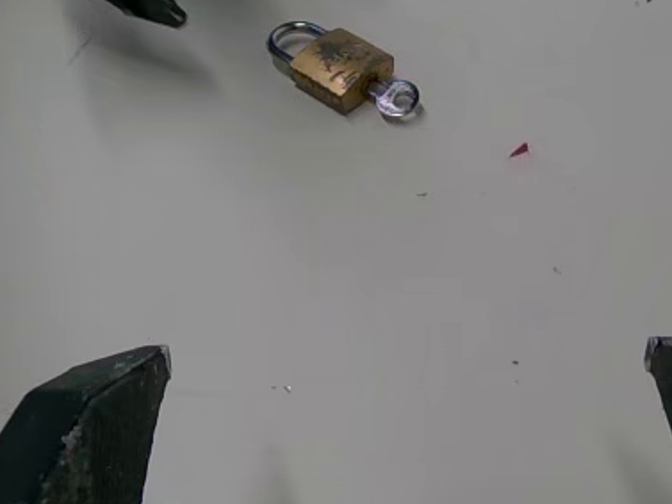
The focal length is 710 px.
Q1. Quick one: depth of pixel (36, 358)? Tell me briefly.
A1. The range from the camera to pixel (36, 358) is 18 centimeters.

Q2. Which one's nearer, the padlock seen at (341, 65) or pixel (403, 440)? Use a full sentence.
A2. The nearer to the camera, of the padlock seen at (341, 65) and pixel (403, 440), is pixel (403, 440).

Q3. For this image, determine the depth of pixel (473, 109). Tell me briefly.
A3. The camera's distance to pixel (473, 109) comes out to 22 centimeters.

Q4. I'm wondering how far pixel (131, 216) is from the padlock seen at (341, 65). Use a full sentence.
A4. From the padlock seen at (341, 65) to pixel (131, 216) it is 8 centimeters.

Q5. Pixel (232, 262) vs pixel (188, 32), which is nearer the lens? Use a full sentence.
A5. Of pixel (232, 262) and pixel (188, 32), nearest the camera position is pixel (232, 262).

